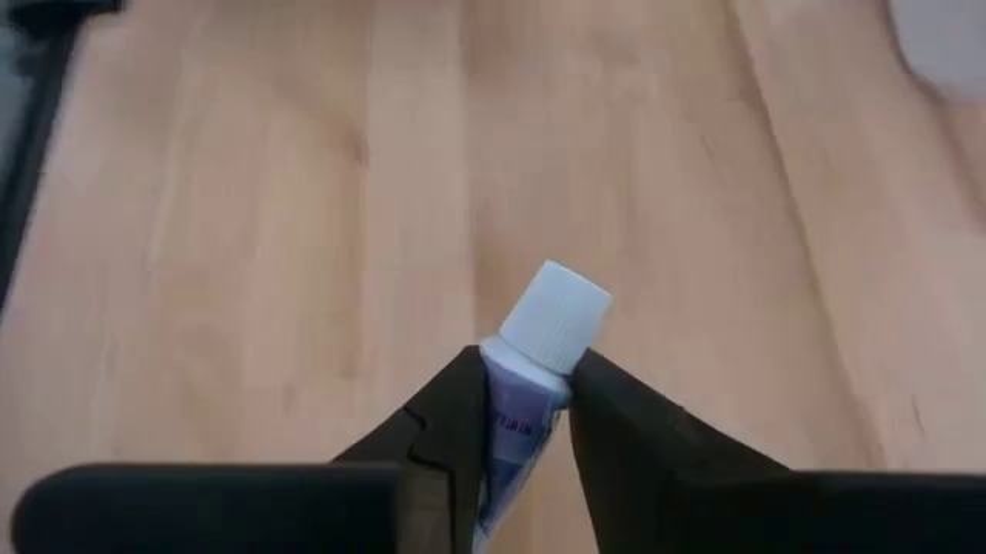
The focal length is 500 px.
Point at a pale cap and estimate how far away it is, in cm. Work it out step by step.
Location: (550, 314)
Edges: (531, 358), (584, 277)
Apparent size = sqrt((584 - 531)^2 + (358 - 277)^2) = 97 px
Actual size ≈ 1.9 cm
Distance from the camera = focal length * actual size / apparent size = 500 * 1.9 / 97 = 9.8 cm
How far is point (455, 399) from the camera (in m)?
0.079
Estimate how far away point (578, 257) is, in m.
0.206
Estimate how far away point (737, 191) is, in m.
0.214
